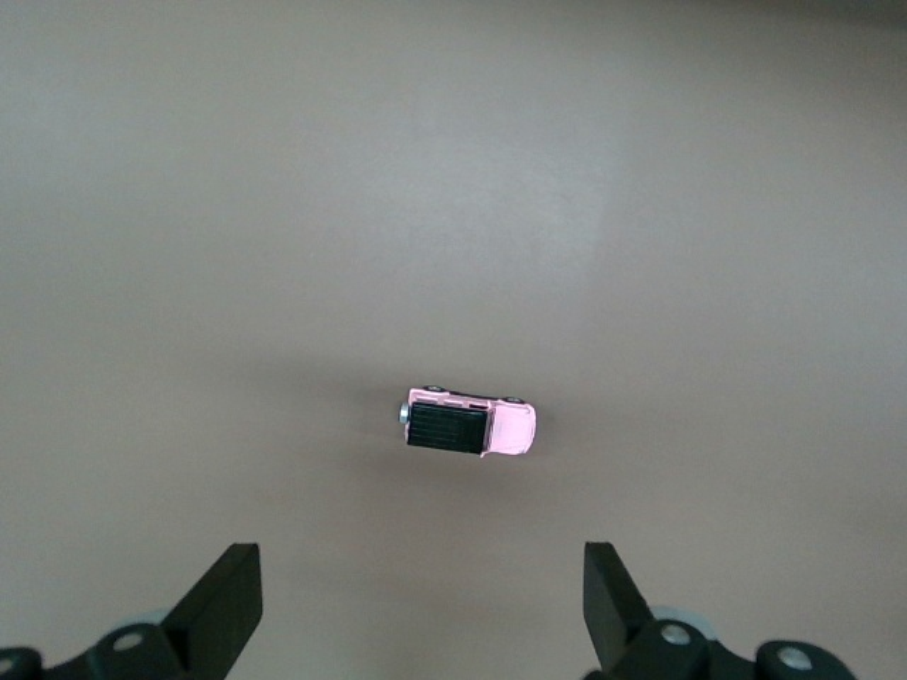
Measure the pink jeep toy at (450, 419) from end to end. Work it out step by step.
Real span ≈ 12.9 cm
Opposite edges: (399, 412), (533, 431)
Span in the image = √((533 - 399)² + (431 - 412)²) = 135 px
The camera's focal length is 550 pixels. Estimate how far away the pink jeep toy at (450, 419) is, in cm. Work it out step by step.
Depth = focal length · real span / span in the image = 550 · 12.9 / 135 = 52.6 cm
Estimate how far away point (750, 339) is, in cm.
54.1
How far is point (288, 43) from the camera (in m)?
0.51
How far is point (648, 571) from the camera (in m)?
0.57
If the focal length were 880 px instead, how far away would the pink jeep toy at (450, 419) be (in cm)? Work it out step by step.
Depth = focal length · real span / span in the image = 880 · 12.9 / 135 = 84.1 cm
